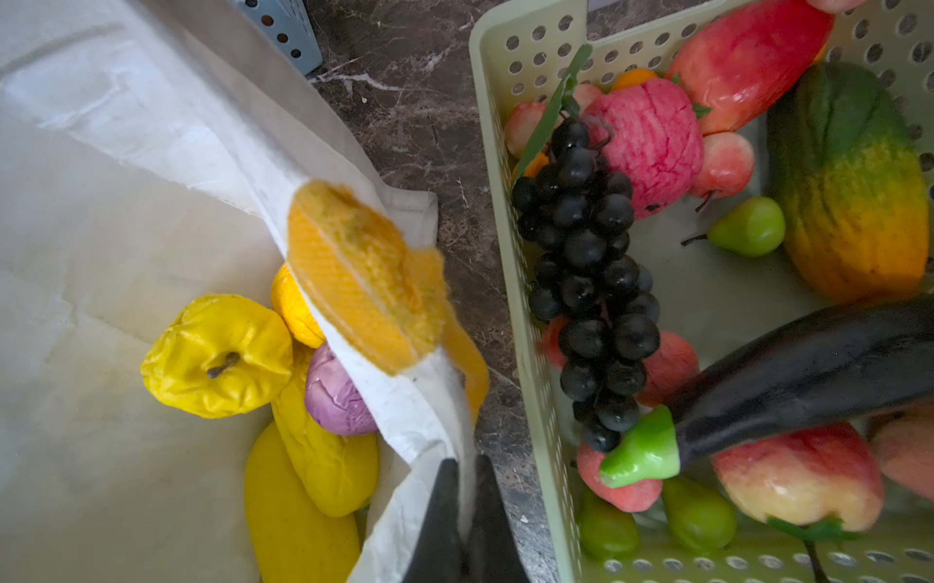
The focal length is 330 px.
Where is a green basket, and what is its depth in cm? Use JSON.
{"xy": [727, 298], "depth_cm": 20.2}
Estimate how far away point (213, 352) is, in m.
0.172
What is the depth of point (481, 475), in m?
0.082
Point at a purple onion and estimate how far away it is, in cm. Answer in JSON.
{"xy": [335, 405], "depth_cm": 17.4}
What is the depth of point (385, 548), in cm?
8.7
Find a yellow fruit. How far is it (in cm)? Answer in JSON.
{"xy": [215, 369], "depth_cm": 17.5}
